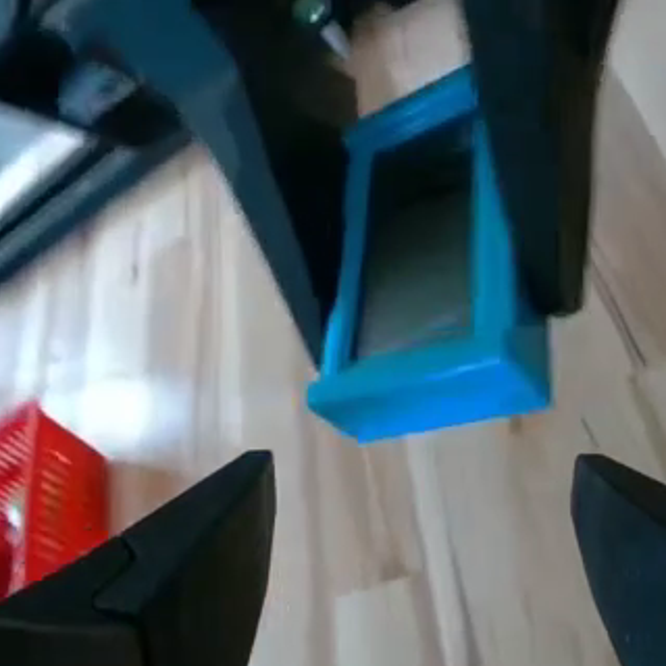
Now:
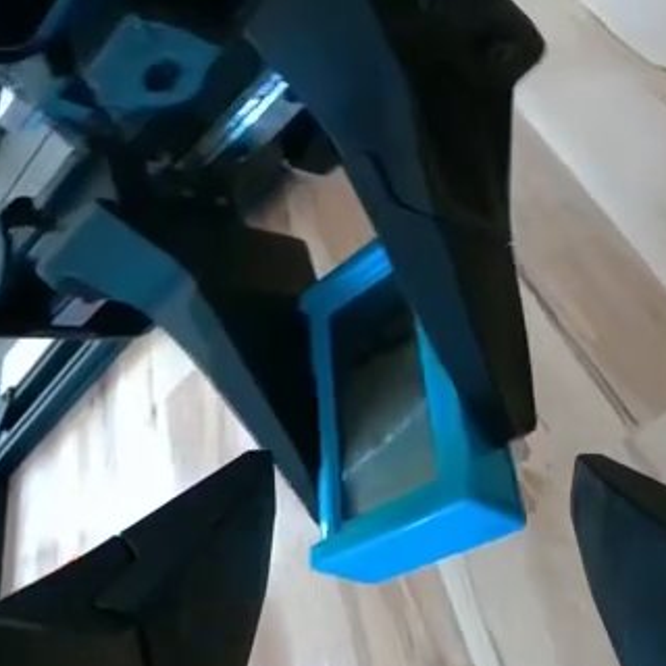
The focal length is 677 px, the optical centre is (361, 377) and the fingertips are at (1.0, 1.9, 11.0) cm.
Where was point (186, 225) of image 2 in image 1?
[241, 5]
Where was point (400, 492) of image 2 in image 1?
[423, 341]
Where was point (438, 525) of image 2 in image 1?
[459, 381]
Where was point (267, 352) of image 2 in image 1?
[300, 176]
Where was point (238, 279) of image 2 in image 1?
[285, 85]
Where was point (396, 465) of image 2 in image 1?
[421, 315]
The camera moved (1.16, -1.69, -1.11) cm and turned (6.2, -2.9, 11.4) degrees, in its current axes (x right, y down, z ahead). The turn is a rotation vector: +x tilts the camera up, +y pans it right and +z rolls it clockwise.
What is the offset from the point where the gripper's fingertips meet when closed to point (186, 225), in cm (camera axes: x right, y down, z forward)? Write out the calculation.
Same point in image 1: (241, 5)
Lens distortion: small
Without the rotation = (241, 5) rotated by (-6.2, 2.9, -11.4) degrees = (221, 123)
Disparity in y = 123 − 225 = -102 px
Pixels from centre = 123 − 377 = -254 px
Depth = (focal length × move down − pixels from centre × move ahead) / disparity = (677 × (-1.69) − (-254) × (-1.11)) / (-102) = (-1144.13 − 281.94) / (-102) = -1426.07 / (-102) = 14.0 cm
Right of the camera = (x − centre x) × depth / focal length = (186 − 361) × 14.0 / 677 = -3.6 cm
Down from the camera = (y − centre y) × depth / focal length = (225 − 377) × 14.0 / 677 = -3.1 cm
From the fingertips = (right, down, depth) − fingertips = (-3.6, -3.1, 14.0) − (1.0, 1.9, 11.0) = (-4.6, -5.0, 3.0) cm
Between the fingers? no
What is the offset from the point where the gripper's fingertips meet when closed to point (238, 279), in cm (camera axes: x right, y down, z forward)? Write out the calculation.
Same point in image 1: (285, 85)
Lens distortion: small
Without the rotation = (285, 85) rotated by (-6.2, 2.9, -11.4) degrees = (275, 186)
Disparity in y = 186 − 279 = -93 px
Pixels from centre = 186 − 377 = -191 px
Depth = (focal length × move down − pixels from centre × move ahead) / disparity = (677 × (-1.69) − (-191) × (-1.11)) / (-93) = (-1144.13 − 212.01) / (-93) = -1356.14 / (-93) = 14.6 cm
Right of the camera = (x − centre x) × depth / focal length = (238 − 361) × 14.6 / 677 = -2.7 cm
Down from the camera = (y − centre y) × depth / focal length = (279 − 377) × 14.6 / 677 = -2.1 cm
From the fingertips = (right, down, depth) − fingertips = (-2.7, -2.1, 14.6) − (1.0, 1.9, 11.0) = (-3.7, -4.0, 3.6) cm
Between the fingers? no
